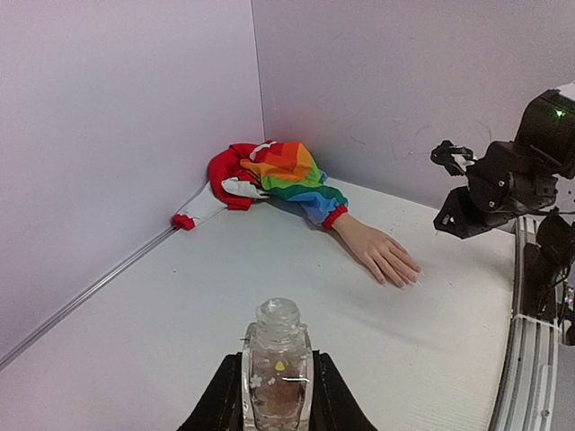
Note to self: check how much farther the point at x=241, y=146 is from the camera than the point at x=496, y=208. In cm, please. around 56.0 cm
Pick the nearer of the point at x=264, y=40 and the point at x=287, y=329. the point at x=287, y=329
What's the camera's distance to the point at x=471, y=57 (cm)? around 49.1 cm
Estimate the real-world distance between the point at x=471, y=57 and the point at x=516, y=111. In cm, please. around 14.9 cm
